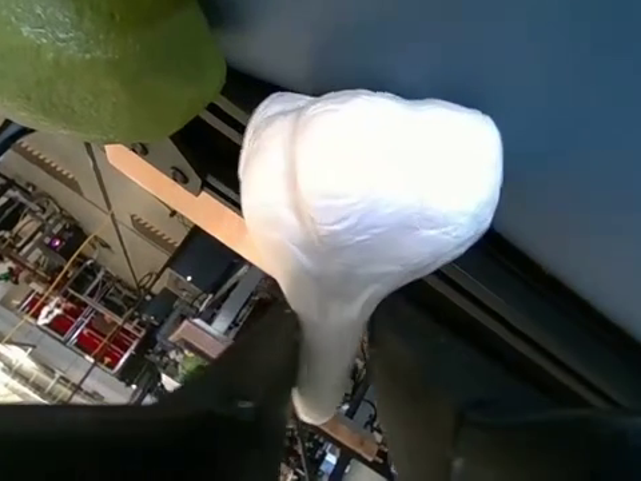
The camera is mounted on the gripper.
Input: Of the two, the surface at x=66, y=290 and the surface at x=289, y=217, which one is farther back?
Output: The surface at x=66, y=290
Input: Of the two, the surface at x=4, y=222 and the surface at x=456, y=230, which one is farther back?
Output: The surface at x=4, y=222
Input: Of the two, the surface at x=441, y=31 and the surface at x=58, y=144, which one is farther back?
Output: The surface at x=58, y=144
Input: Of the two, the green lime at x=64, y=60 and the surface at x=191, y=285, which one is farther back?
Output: The surface at x=191, y=285
